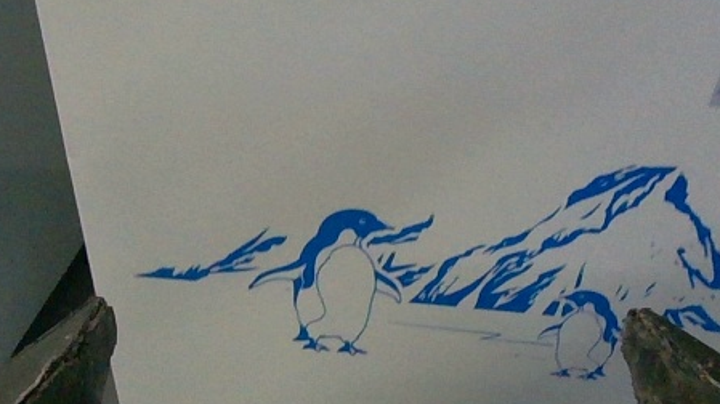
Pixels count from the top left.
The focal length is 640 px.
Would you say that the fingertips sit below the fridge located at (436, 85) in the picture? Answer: yes
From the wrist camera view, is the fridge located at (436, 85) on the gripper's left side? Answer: no
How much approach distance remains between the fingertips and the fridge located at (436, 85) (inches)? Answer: 10.3
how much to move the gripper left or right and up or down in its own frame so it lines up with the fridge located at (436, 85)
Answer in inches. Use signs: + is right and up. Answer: 2.4, -2.3
